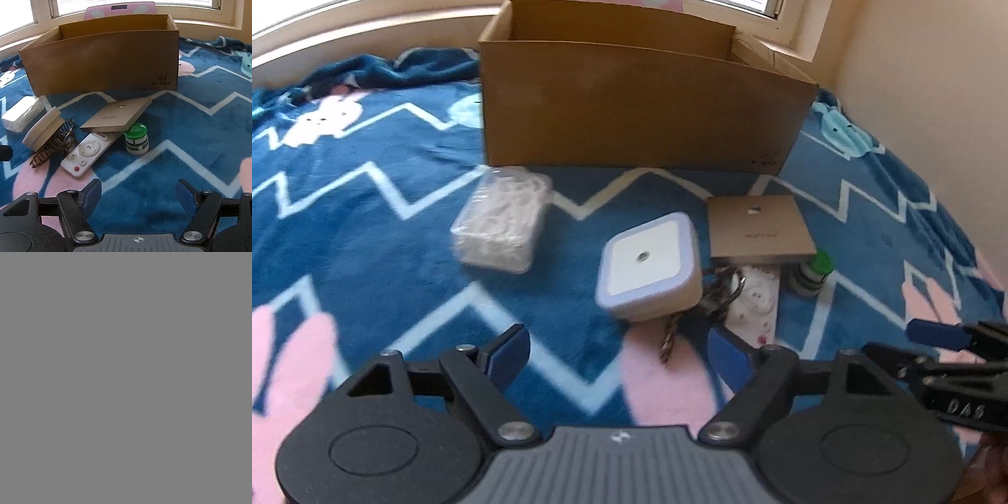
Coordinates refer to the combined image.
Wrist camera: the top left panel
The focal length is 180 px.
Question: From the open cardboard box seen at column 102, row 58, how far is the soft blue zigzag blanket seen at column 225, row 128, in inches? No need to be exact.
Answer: About 10in apart.

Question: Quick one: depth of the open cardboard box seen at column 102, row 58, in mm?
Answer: Close to 341mm.

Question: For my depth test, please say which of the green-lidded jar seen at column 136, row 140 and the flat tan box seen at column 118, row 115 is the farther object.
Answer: The flat tan box lies farther out.

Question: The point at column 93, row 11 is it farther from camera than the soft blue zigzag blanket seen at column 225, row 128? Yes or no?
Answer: Yes.

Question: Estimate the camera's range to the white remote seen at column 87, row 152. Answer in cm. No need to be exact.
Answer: The depth is 25cm.

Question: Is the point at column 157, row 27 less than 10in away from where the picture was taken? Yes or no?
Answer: No.

